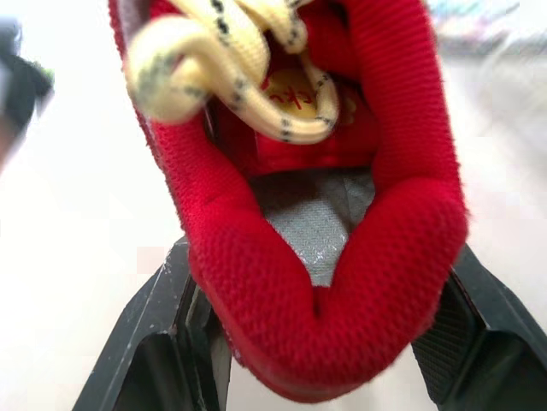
Point [455, 180] has a depth from the camera of 6.0 centimetres.
The camera sees the red shoe located at [341, 282] at a depth of 5.9 centimetres.
The z-distance from the camera to point [110, 352] is 5.9 centimetres.
The actual distance between the red shoe located at [341, 282] and point [164, 266] is close to 3.8 centimetres.
Point [267, 215] appears at a camera distance of 7.8 centimetres.
In camera coordinates, point [164, 266] has a depth of 7.3 centimetres.
In this image, the depth of point [521, 323] is roughly 5.9 centimetres.
Measured from the camera, point [201, 292] is 6.8 centimetres away.
